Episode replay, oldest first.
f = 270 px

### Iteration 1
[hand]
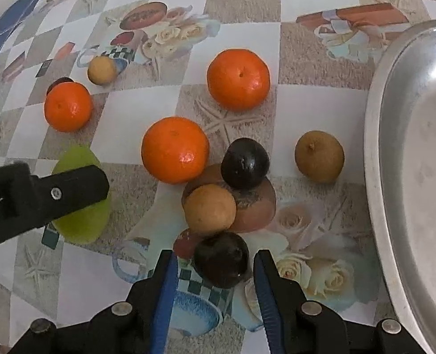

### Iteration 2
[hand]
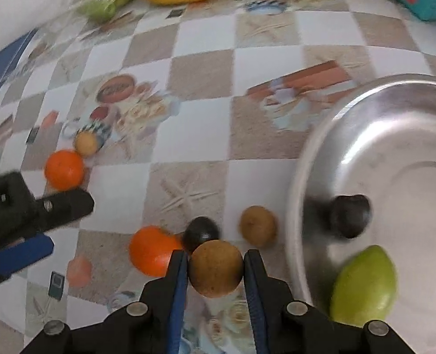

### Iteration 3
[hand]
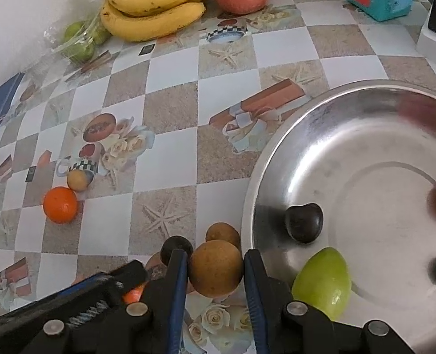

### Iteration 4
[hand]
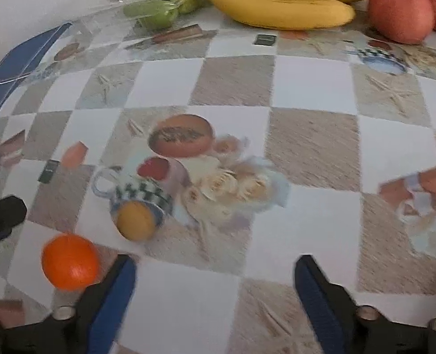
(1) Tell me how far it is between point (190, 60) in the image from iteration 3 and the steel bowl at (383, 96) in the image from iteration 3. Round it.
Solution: 22 centimeters
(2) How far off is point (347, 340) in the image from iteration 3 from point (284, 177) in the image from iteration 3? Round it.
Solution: 15 centimeters
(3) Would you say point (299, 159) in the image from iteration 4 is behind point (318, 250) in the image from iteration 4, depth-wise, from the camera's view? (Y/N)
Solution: Y
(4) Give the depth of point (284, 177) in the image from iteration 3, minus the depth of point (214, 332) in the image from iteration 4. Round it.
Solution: 7 centimeters
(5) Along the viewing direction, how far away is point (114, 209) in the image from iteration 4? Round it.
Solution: 19 centimeters
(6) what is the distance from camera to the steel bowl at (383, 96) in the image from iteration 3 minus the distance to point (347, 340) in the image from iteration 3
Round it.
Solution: 12 centimeters
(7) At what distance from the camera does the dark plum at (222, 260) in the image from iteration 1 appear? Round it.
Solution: 12 centimeters
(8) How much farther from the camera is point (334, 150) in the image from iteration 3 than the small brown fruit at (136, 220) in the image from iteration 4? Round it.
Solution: 5 centimeters
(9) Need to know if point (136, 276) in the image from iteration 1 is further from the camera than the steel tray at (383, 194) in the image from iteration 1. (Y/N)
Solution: Y
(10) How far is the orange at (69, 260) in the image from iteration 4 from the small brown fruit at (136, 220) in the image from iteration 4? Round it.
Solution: 5 centimeters
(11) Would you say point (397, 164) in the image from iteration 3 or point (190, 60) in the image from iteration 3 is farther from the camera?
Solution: point (190, 60) in the image from iteration 3
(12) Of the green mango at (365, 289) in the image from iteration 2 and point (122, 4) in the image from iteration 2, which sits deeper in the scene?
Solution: point (122, 4) in the image from iteration 2
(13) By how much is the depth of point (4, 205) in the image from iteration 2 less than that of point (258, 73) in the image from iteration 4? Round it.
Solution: 14 centimeters
